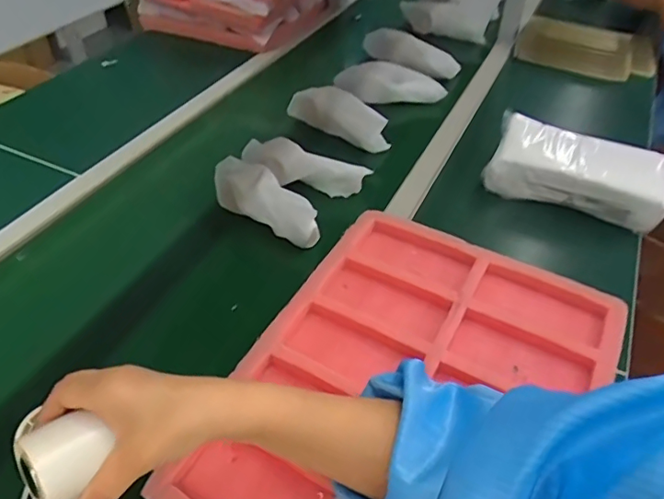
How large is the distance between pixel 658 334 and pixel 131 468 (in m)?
1.097

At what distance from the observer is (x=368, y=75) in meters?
0.993

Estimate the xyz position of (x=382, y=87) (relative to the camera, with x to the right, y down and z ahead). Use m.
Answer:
(0.097, -0.315, 1.006)

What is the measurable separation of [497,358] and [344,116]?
47.3cm

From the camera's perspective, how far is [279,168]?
764 millimetres

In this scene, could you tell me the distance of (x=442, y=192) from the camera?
85.0cm

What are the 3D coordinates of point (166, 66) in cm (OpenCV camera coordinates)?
(-38.8, -42.9, 121.8)

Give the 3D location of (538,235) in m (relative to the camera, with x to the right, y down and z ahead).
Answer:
(0.323, -0.022, 0.810)

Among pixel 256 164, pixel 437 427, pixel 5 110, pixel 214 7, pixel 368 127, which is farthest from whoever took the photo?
pixel 5 110

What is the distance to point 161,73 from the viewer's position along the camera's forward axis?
1.224m

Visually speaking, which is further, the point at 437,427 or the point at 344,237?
the point at 344,237

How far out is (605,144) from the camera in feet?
2.442

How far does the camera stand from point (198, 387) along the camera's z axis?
14.06 inches

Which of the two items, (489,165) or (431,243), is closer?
(431,243)

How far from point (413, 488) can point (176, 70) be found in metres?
1.128

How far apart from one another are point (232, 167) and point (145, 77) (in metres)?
0.649

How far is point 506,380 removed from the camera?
52.2cm

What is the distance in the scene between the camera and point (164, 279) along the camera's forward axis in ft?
2.545

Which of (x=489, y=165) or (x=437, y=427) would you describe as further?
(x=489, y=165)

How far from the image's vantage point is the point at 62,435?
33.8cm

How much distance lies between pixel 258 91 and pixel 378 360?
1.005 meters

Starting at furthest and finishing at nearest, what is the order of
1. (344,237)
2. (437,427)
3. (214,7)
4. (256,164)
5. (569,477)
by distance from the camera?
(214,7) → (256,164) → (344,237) → (437,427) → (569,477)

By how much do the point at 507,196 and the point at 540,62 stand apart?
0.478m
